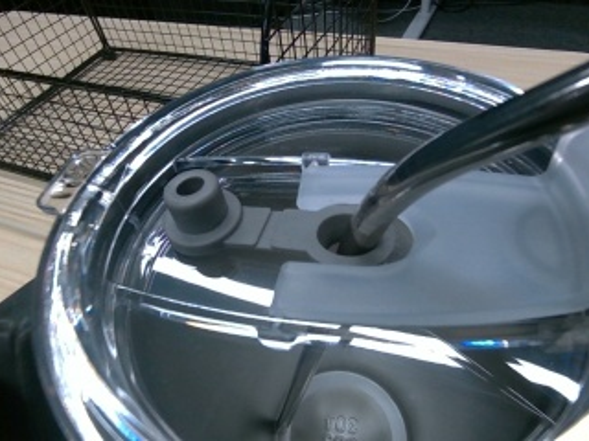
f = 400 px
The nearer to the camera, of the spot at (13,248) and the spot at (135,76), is the spot at (13,248).
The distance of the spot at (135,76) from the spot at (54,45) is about 0.164 metres.
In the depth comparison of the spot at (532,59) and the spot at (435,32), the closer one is the spot at (532,59).
